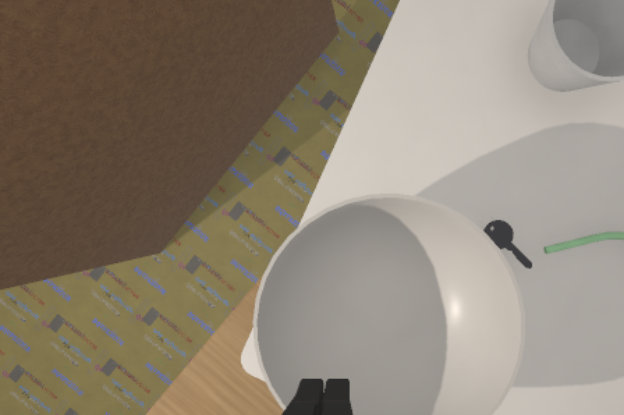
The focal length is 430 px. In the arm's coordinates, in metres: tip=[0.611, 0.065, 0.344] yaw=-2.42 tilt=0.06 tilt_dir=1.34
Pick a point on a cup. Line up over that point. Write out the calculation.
Cup: at (606, 21)
Spot straight below the gripper: (359, 273)
Gap right in the picture: about 0.199 m
Gap up in the picture: about 0.208 m
Picture right, in the arm's axes = (cos(yaw), sin(yaw)) = (cos(-2.42), sin(-2.42)) = (-0.751, -0.661)
Picture up, in the arm's axes = (-sin(yaw), cos(yaw)) = (0.661, -0.751)
Move = gap right * picture right + gap up * picture up = 0.199 * (-0.751, -0.661) + 0.208 * (0.661, -0.751) = (-0.012, -0.288) m
Target = tip + move = (0.611, 0.065) + (-0.012, -0.288) = (0.599, -0.223) m
Length of the move = sqrt((-0.012)^2 + (-0.288)^2) = 0.288 m
Already lined up (within 0.02 m)? 0.288 >= 0.02, so no
